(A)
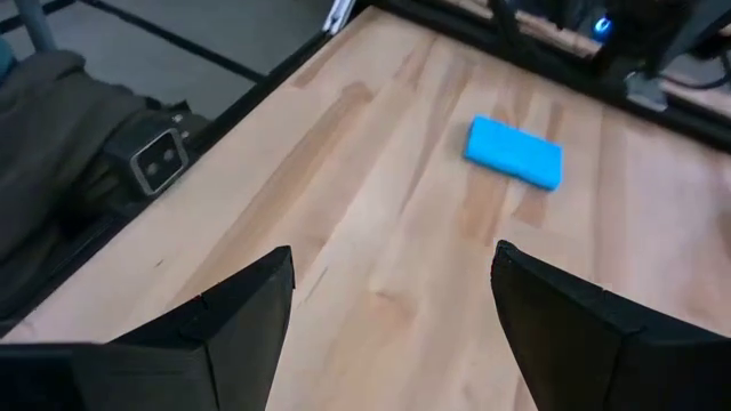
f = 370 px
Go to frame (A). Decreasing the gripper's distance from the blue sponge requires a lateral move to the right.
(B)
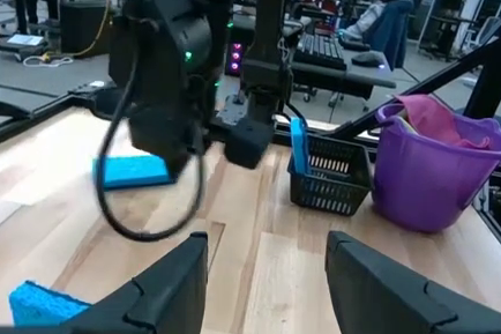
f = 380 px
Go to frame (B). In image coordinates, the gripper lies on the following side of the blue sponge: right.
